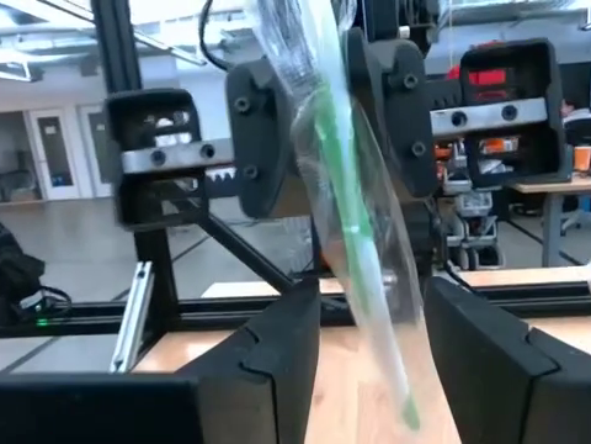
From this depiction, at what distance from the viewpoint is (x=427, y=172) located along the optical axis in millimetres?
142

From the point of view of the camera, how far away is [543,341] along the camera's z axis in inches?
2.55

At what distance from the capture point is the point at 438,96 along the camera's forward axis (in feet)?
0.529

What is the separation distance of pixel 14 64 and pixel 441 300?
579.4cm

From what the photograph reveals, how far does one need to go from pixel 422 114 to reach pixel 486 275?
0.594m

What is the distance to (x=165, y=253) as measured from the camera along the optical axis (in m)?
0.575

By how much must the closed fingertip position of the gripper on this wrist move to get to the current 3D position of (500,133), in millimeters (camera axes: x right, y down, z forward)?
(64, -56, 51)

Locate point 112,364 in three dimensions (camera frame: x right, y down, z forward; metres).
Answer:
(-0.220, 0.172, 0.502)

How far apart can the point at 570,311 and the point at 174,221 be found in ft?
1.766

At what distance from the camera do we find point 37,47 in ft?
15.314

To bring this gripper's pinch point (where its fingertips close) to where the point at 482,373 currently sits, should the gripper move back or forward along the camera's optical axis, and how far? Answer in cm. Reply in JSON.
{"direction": "back", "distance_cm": 3.7}

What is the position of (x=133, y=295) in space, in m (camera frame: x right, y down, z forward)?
(-0.212, 0.097, 0.547)

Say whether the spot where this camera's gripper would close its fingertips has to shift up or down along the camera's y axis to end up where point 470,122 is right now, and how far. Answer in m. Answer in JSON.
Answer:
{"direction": "up", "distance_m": 0.059}

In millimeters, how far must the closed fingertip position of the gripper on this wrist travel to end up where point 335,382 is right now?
354

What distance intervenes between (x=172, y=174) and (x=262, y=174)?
53 millimetres

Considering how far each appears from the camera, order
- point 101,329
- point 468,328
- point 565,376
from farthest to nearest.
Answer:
point 101,329
point 468,328
point 565,376

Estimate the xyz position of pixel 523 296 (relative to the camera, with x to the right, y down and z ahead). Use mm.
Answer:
(324, 106, 535)

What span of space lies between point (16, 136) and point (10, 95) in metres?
0.438

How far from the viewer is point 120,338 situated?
515 millimetres

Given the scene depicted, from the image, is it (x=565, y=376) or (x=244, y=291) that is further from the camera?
(x=244, y=291)

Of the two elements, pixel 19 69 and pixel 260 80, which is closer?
pixel 260 80

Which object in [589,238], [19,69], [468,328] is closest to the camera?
[468,328]

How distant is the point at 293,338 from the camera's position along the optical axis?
7.0 cm

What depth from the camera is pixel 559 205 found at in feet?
7.303

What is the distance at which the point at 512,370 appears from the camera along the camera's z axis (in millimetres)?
60

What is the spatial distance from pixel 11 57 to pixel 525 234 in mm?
5594
